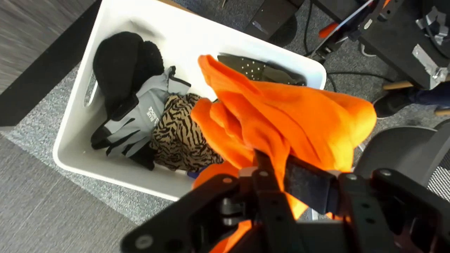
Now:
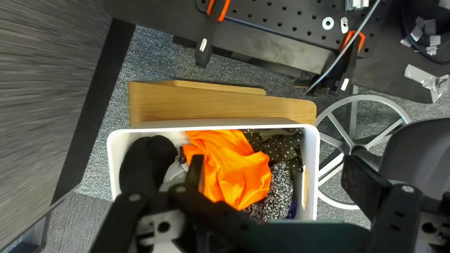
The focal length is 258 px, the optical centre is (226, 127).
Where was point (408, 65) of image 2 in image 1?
[417, 45]
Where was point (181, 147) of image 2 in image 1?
[171, 67]
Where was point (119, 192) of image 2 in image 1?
[90, 64]
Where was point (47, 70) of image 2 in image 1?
out of view
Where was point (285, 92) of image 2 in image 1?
hidden
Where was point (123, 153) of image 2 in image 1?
[109, 33]
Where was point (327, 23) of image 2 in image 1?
out of view
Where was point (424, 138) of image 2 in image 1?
[405, 141]
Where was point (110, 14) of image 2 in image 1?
out of view
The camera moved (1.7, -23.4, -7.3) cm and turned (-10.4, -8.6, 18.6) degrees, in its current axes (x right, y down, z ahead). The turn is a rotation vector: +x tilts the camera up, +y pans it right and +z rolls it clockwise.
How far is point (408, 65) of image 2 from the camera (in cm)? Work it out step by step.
In image 1: (417, 45)
Lens distortion: small
Corrected for the turn = (417, 45) rotated by (10.4, 8.6, -18.6) degrees = (455, -107)
Disparity in y = -107 - 65 = -172 px
Pixels from centre = -107 - 127 = -234 px
Depth = (focal length × move down - pixels from centre × move ahead) / disparity = (258 × (-23.4) - (-234) × (-7.3)) / (-172) = (-6037.2 - 1708.2) / (-172) = -7745.4 / (-172) = 45.0 cm
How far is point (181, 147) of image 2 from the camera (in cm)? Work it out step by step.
In image 1: (171, 67)
Lens distortion: small
Corrected for the turn = (171, 67) rotated by (10.4, 8.6, -18.6) degrees = (184, 34)
Disparity in y = 34 - 147 = -113 px
Pixels from centre = 34 - 127 = -93 px
Depth = (focal length × move down - pixels from centre × move ahead) / disparity = (258 × (-23.4) - (-93) × (-7.3)) / (-113) = (-6037.2 - 678.9) / (-113) = -6716.1 / (-113) = 59.4 cm
